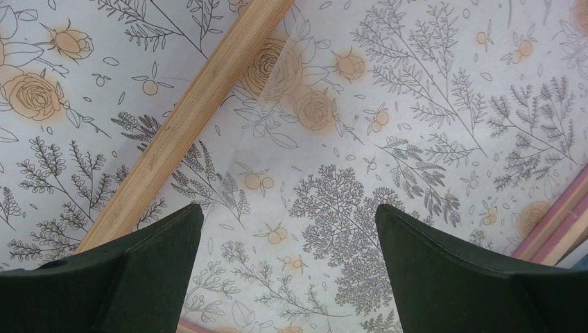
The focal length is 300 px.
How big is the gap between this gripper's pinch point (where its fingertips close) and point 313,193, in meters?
0.077

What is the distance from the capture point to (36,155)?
0.594 feet

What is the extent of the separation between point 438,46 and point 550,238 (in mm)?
207

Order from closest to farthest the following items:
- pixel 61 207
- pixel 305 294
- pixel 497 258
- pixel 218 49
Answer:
pixel 497 258 < pixel 218 49 < pixel 61 207 < pixel 305 294

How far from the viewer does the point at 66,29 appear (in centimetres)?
16.9

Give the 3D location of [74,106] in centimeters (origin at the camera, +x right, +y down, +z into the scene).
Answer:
(-13.4, -3.8, 17.9)

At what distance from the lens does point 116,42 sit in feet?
0.576

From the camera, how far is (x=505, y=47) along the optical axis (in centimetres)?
22.8

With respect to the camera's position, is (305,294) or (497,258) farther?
(305,294)

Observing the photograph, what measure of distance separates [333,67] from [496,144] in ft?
0.513

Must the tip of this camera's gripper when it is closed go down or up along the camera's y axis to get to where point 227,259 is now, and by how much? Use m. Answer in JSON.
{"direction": "down", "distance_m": 0.049}

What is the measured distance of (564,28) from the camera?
0.770 feet

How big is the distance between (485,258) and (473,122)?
197 mm

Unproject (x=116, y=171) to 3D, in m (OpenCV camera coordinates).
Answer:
(-0.116, 0.001, 0.193)

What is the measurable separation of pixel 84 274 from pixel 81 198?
0.158 meters

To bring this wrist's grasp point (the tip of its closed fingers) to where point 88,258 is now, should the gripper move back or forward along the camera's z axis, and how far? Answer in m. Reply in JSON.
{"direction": "back", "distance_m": 0.073}

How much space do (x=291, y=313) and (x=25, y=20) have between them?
263 millimetres

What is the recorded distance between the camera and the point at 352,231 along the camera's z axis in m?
0.239

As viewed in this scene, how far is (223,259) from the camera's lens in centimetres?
22.2

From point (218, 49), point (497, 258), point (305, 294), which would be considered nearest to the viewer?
point (497, 258)

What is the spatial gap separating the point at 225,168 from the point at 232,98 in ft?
0.157

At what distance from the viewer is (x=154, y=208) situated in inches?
8.01

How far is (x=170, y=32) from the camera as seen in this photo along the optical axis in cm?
18.0

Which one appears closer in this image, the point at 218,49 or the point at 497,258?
the point at 497,258

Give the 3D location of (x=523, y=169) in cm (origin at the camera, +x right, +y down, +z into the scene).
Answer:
(20.1, 0.0, 26.0)

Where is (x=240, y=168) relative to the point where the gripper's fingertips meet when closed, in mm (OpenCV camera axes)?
(-36, -20, 59)
